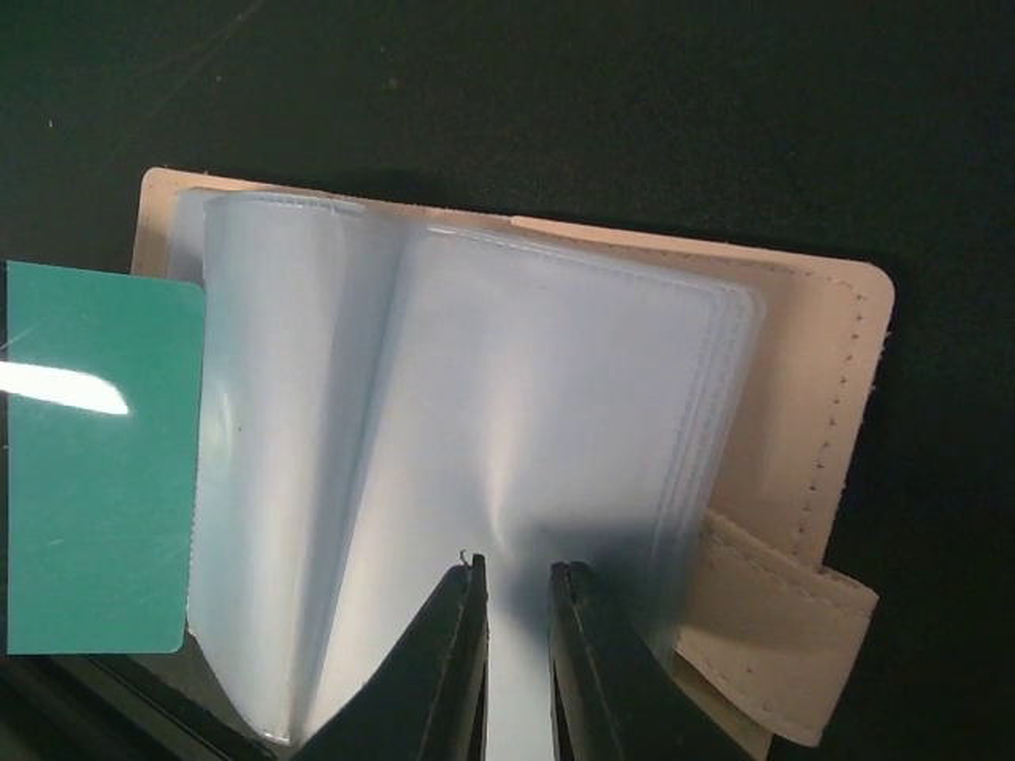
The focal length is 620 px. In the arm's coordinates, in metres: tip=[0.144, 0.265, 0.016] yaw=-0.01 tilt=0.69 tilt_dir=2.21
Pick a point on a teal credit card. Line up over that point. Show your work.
Teal credit card: pixel (100, 360)
Going straight down, the gripper lands at: (519, 597)
Gap right in the image: about -0.083 m
Gap up in the image: about 0.039 m
Image right, in the arm's axes = (cos(yaw), sin(yaw)) = (cos(-0.01), sin(-0.01)) = (1.000, -0.010)
Image up, in the arm's axes = (-sin(yaw), cos(yaw)) = (0.010, 1.000)
Move = gap right * image right + gap up * image up = -0.083 * (1.000, -0.010) + 0.039 * (0.010, 1.000) = (-0.083, 0.040) m
Target = tip + move = (0.144, 0.265) + (-0.083, 0.040) = (0.061, 0.305) m
Distance to move = sqrt((-0.083)^2 + 0.040^2) = 0.092 m
Lined up before moving (within 0.02 m)? 0.092 >= 0.02, so no
